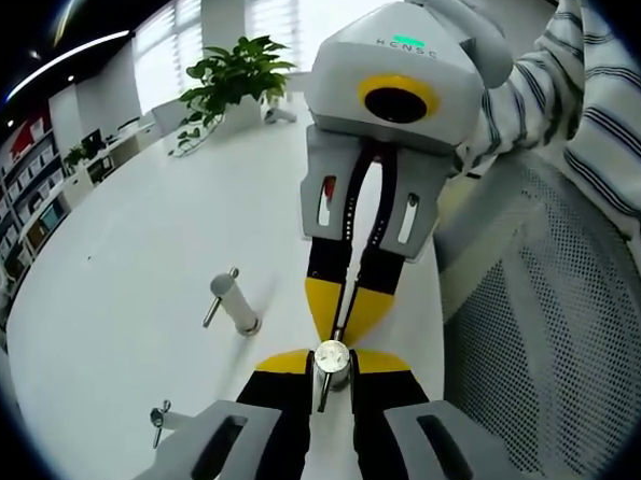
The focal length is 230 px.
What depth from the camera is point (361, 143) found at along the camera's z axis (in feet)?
0.360

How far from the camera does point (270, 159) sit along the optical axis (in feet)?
1.542

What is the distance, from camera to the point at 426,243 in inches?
4.52

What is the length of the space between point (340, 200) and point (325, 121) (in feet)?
0.137

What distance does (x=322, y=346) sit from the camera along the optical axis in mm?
121

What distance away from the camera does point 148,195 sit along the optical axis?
41.6cm

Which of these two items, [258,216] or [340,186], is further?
[258,216]

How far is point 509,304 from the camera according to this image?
0.505 ft

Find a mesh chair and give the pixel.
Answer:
(529, 310)

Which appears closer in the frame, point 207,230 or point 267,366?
point 267,366

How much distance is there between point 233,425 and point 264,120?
879 millimetres

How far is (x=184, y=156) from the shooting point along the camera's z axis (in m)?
0.580

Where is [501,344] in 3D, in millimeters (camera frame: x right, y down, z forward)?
(159, 91, 137)

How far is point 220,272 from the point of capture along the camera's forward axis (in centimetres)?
24.2

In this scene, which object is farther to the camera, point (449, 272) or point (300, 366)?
point (449, 272)

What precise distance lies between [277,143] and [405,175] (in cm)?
51.7

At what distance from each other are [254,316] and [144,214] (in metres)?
0.357

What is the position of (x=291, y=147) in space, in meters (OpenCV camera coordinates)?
(-0.071, -0.223, 0.517)
